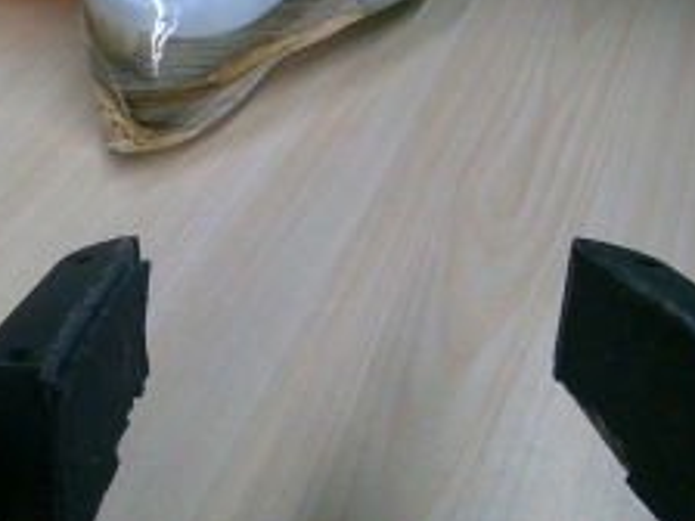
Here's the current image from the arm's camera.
Prompt: Let me know the depth of point (376, 488). Reply in plain English.
Response: Somewhere near 14.6cm.

Prompt: Let me know the depth of point (535, 79). Reply in plain English.
Response: Somewhere near 23.6cm.

Prompt: Let me know the depth of point (516, 97). Reply in plain English.
Response: Somewhere near 22.9cm.

